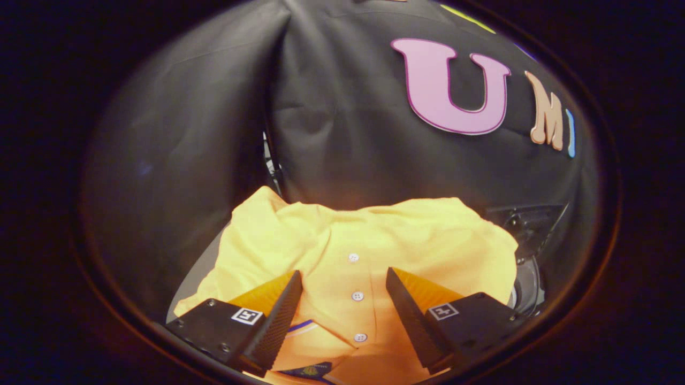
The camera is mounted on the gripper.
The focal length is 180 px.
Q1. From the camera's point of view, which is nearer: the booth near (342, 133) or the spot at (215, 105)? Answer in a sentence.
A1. The spot at (215, 105) is closer to the camera.

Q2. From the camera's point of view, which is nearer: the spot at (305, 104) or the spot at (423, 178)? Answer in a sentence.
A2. The spot at (305, 104) is closer to the camera.

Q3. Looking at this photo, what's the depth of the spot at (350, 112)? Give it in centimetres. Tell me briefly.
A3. 35.0 centimeters or so.

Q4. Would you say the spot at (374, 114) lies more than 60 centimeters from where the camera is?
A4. nope

